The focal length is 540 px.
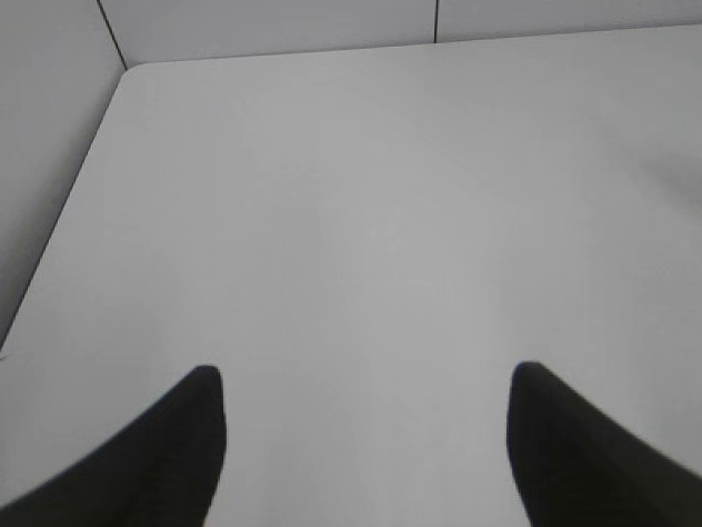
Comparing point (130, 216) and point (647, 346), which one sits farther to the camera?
point (130, 216)

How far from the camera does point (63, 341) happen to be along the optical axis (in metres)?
0.42

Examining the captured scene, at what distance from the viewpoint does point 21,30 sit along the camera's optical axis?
19.46 inches

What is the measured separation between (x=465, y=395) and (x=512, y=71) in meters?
0.41

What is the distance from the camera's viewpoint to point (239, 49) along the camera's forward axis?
2.230ft

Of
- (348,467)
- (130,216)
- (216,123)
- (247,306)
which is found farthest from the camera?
(216,123)

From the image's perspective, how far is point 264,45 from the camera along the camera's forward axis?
678mm

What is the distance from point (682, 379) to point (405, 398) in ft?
0.60

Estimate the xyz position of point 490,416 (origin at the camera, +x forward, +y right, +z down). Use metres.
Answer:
(0.361, 0.091, 0.099)

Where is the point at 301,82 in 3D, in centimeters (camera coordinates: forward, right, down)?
(63.4, -5.8, -21.1)

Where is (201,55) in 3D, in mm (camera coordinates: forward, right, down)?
(684, -188, -262)

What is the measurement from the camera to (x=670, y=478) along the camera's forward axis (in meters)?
0.08

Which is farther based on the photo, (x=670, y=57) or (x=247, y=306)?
(x=670, y=57)

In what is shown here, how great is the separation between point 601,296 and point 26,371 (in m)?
0.43

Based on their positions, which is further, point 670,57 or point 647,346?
point 670,57

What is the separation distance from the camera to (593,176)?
19.61 inches

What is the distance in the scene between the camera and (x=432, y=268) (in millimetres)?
442

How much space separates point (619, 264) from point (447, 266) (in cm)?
13.4

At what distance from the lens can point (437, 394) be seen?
0.37 metres

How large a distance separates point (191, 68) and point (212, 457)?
25.47 inches

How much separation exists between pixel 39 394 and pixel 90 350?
0.140ft

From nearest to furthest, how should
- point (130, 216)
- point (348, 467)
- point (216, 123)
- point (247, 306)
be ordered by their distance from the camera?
point (348, 467), point (247, 306), point (130, 216), point (216, 123)

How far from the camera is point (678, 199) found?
47.3 centimetres
